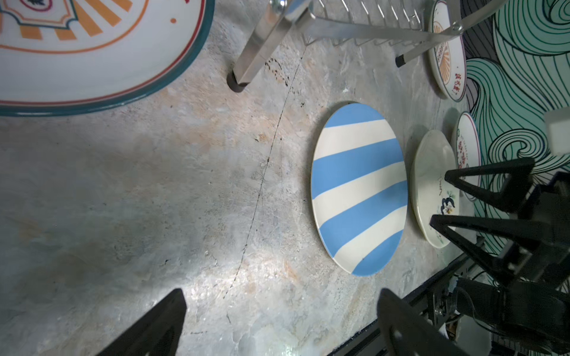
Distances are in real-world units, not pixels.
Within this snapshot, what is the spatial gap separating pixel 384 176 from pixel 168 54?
28.3 centimetres

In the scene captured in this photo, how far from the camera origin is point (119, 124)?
126 millimetres

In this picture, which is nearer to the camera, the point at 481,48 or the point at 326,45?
the point at 326,45

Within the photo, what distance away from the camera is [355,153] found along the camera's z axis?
0.841 feet

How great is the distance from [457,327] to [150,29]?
646 millimetres

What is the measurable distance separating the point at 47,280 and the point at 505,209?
43.5 cm

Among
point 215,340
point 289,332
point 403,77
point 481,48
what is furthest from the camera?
point 481,48

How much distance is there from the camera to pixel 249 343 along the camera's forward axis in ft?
0.552

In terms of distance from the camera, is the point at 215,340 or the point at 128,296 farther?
the point at 215,340

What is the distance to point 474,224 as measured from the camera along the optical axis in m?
0.193

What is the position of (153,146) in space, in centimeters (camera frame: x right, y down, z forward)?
(-8.7, -2.2, 13.5)

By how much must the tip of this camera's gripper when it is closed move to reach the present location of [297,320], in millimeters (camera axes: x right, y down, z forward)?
(17, 77, 103)

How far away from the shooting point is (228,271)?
0.528 feet

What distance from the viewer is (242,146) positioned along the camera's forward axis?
17.2 centimetres

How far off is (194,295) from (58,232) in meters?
0.086

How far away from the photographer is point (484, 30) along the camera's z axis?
576mm

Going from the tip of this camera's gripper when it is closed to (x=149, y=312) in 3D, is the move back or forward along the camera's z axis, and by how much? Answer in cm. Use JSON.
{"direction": "back", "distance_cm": 1.8}

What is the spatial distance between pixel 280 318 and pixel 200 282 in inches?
3.36

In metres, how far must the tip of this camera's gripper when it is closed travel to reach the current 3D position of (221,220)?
0.083

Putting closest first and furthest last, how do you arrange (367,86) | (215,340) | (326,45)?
(215,340), (326,45), (367,86)

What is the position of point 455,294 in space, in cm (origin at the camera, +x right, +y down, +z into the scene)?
(33.2, 19.9, 38.0)

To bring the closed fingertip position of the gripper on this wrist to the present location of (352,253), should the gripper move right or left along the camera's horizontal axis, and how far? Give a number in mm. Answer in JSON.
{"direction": "right", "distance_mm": 87}

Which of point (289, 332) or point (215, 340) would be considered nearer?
point (215, 340)

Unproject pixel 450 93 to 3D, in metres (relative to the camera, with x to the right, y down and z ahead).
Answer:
(0.379, -0.187, 0.448)

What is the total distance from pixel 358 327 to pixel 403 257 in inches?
5.30

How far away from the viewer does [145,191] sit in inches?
5.20

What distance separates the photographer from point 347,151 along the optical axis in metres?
0.247
